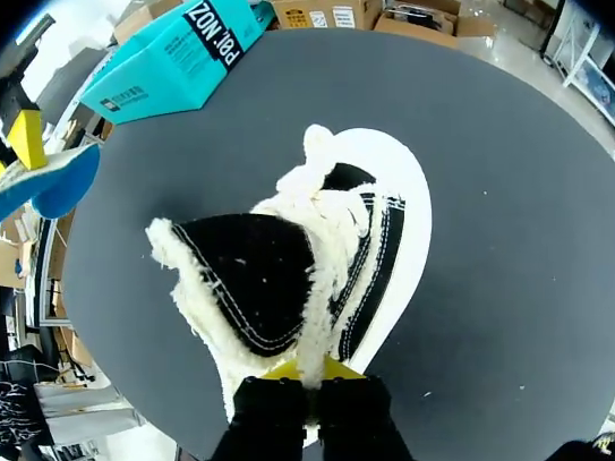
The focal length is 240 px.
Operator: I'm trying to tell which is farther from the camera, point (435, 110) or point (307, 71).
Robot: point (307, 71)
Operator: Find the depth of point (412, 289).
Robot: around 0.181 m
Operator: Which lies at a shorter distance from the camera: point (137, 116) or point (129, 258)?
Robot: point (129, 258)
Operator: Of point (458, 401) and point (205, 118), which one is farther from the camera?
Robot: point (205, 118)
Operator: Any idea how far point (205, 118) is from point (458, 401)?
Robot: around 0.458 m
